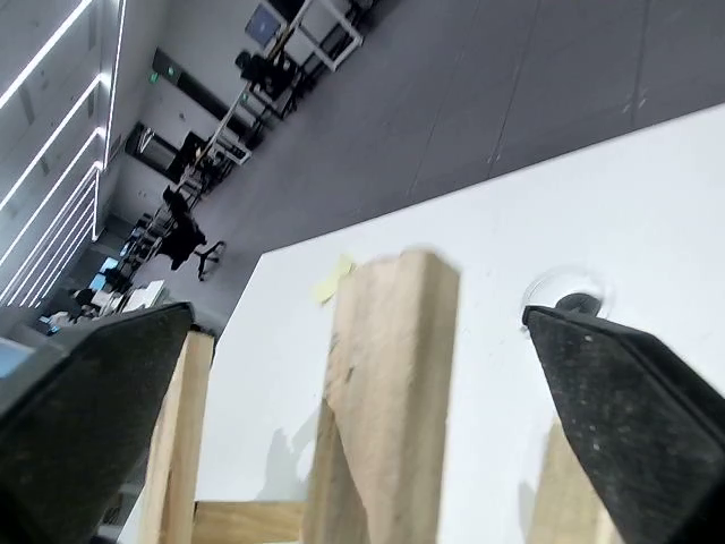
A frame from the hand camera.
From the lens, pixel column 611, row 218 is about 9.9in away.
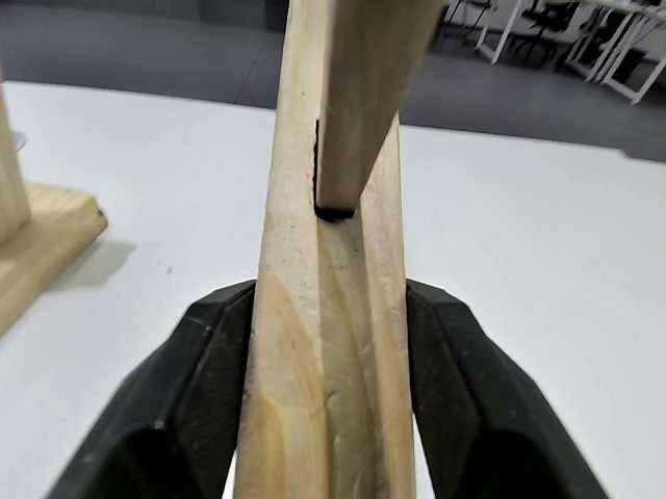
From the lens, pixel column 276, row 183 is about 3.7in away.
